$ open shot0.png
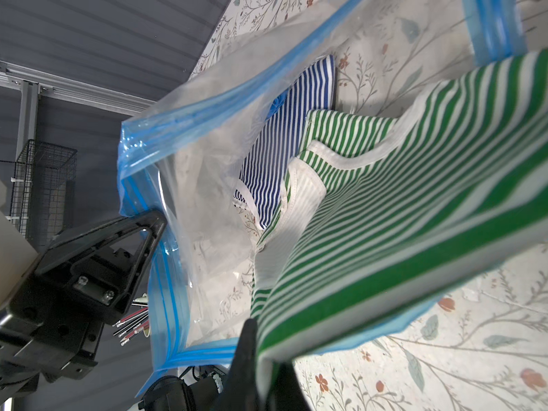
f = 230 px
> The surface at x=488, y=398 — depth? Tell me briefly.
Estimated at 0.178 m.
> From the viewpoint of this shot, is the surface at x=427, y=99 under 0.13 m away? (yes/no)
No.
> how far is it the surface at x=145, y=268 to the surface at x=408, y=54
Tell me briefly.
About 0.294 m.
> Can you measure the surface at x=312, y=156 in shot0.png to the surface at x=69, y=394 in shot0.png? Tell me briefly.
roughly 0.774 m
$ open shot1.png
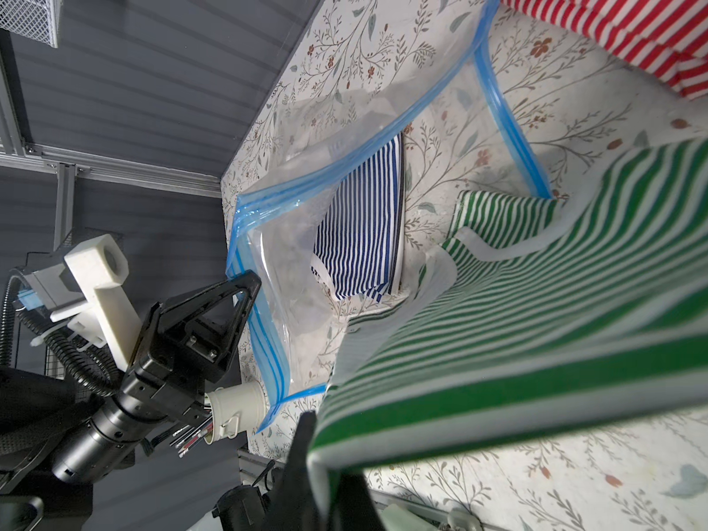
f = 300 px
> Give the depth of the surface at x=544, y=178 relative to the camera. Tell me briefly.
0.265 m.
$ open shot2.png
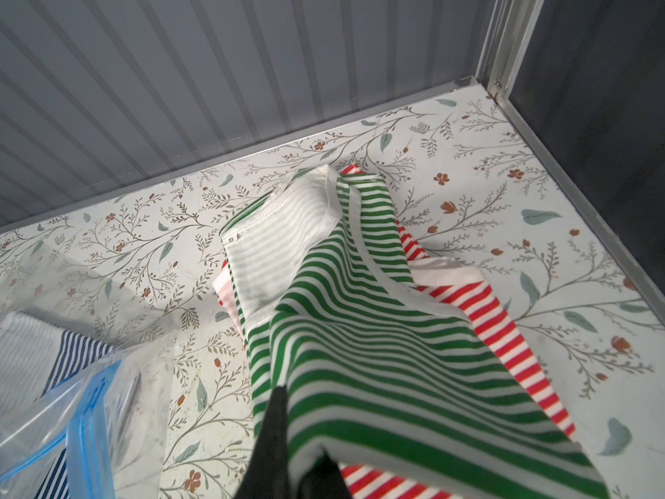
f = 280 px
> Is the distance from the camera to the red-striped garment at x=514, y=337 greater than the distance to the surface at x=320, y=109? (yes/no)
No.
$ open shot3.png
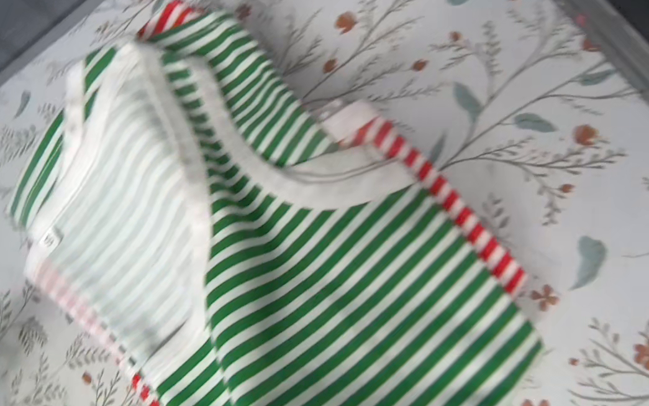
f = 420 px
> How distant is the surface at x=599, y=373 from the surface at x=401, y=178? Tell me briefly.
Approximately 0.135 m.
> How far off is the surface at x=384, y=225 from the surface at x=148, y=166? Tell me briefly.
They're about 0.126 m apart.
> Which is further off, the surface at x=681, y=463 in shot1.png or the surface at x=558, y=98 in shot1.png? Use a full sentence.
The surface at x=558, y=98 in shot1.png is the more distant one.
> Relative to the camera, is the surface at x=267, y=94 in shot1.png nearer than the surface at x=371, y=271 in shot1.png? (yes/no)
No.
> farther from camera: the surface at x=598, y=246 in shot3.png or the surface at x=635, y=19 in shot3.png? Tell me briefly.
I think the surface at x=635, y=19 in shot3.png.
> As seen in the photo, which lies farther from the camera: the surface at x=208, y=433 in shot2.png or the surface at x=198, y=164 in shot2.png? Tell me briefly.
Farther: the surface at x=198, y=164 in shot2.png
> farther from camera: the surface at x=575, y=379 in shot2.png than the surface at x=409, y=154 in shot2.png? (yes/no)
No.
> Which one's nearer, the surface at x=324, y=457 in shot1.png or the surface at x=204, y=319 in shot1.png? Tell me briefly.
the surface at x=324, y=457 in shot1.png
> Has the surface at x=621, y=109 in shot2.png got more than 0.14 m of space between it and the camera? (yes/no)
Yes.
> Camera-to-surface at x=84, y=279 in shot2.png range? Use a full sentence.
The camera is 0.373 m from the surface at x=84, y=279 in shot2.png.
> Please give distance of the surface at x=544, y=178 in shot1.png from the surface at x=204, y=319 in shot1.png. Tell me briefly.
Best guess: 0.305 m.
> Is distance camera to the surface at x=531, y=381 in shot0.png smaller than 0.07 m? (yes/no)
No.
